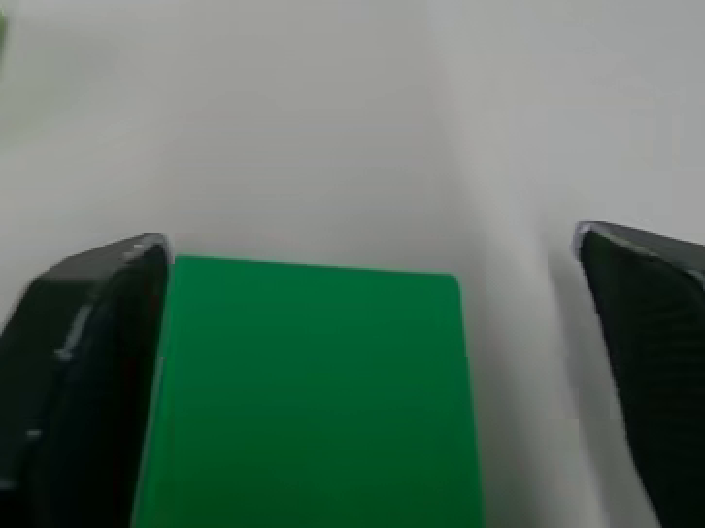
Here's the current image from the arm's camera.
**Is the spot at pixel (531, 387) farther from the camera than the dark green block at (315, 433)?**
Yes.

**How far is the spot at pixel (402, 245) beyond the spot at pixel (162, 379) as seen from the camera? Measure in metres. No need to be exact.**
0.04 meters.

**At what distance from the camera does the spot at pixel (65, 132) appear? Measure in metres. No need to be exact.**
0.12 meters.

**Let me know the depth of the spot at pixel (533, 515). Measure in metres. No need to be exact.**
0.09 meters.

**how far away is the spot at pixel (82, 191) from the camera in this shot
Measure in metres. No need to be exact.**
0.11 meters.

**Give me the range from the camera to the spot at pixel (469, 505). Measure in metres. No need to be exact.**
0.07 meters.

